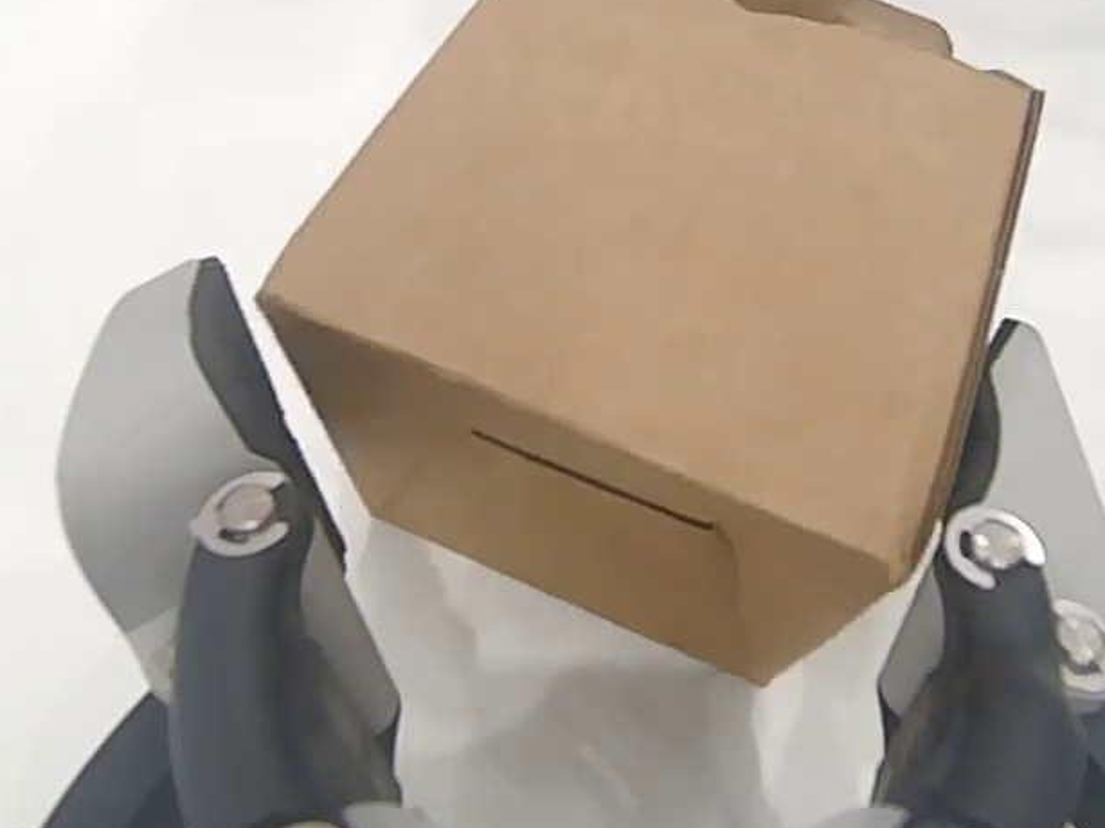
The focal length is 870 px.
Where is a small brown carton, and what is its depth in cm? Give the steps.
Pixel: (652, 254)
Edges: (364, 144), (970, 411)
Span in pixels = sqrt((970 - 364)^2 + (411 - 144)^2) = 662 px
True span: about 8.0 cm
Depth = focal length * true span / span in pixels = 870 * 8.0 / 662 = 10.5 cm
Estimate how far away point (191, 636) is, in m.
0.074
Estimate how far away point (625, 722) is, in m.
0.147
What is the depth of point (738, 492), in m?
0.089
